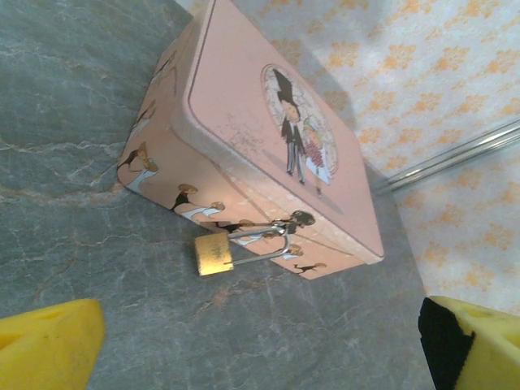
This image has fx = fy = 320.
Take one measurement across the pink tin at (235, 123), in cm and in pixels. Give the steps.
Actual size ≈ 24.6 cm
Edge pixels: (151, 80), (369, 191)
Size in pixels = √((369 − 151)² + (191 − 80)²) = 245 px
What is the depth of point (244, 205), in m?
0.24
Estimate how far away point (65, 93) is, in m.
0.22
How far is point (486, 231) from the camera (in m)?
0.67
